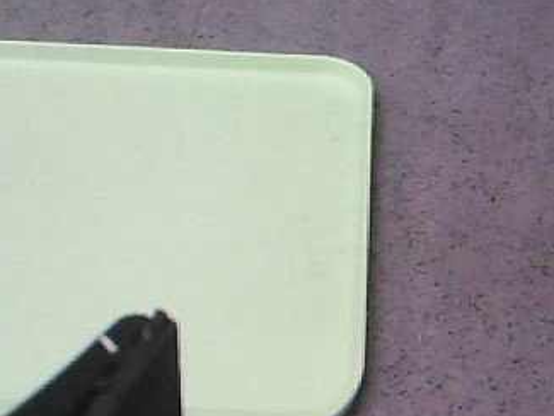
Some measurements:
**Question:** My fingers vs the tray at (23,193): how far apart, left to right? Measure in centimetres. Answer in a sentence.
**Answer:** Measured left/right from the fingertips, the tray at (23,193) sits 17.5 cm left.

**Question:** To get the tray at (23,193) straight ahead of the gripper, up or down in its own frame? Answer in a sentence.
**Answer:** To aim directly at the tray at (23,193), the end effector must shift, in its own frame, down.

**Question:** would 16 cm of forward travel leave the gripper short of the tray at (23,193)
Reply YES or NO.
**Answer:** YES.

